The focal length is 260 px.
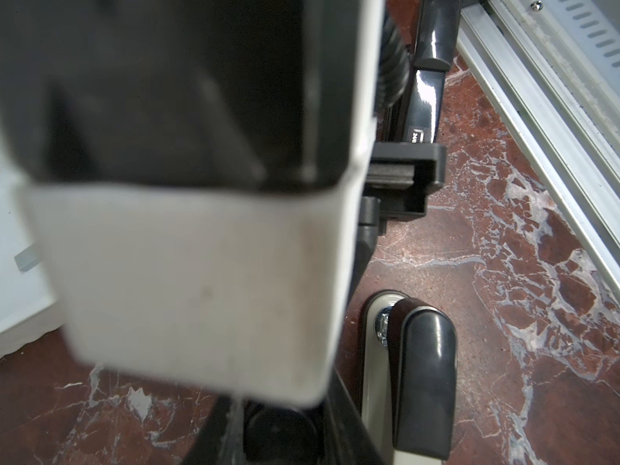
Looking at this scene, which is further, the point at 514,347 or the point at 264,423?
the point at 514,347

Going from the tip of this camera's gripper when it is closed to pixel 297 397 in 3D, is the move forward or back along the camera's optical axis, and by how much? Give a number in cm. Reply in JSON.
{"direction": "back", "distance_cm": 6.7}

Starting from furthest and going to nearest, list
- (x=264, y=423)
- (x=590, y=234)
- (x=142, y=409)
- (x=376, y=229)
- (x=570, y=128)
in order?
1. (x=570, y=128)
2. (x=590, y=234)
3. (x=142, y=409)
4. (x=376, y=229)
5. (x=264, y=423)

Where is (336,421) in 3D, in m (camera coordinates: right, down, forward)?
(0.006, 0.045, 0.068)

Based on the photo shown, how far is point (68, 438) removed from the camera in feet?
0.539

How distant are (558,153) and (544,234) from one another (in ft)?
0.223

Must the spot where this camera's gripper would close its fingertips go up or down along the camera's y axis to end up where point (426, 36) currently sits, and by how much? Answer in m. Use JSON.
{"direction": "up", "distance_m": 0.176}

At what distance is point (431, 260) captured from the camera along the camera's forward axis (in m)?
0.204

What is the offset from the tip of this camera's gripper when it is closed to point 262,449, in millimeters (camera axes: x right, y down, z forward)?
(-1, -3, -34)

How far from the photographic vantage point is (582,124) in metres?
0.237

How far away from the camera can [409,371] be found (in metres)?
0.131

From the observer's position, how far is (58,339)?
0.179 meters

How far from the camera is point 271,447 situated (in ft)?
0.200

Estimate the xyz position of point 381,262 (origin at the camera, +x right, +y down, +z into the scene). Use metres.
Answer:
(0.053, 0.021, 0.202)

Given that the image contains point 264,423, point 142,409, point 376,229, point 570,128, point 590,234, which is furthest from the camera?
point 570,128

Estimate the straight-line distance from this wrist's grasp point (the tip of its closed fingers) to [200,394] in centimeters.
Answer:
11.8

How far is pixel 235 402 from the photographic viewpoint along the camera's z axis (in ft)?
0.240

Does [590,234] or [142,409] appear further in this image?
[590,234]

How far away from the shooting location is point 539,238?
211 mm

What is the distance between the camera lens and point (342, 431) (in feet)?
0.211

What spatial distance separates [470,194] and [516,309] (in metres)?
0.083

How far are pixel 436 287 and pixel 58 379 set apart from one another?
0.282 m

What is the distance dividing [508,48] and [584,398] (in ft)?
0.872

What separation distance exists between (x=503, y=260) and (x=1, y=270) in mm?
390

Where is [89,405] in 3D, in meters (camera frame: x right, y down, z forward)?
(-0.155, 0.114, 0.170)

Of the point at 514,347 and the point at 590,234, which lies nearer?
the point at 514,347

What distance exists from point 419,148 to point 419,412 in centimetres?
11.3
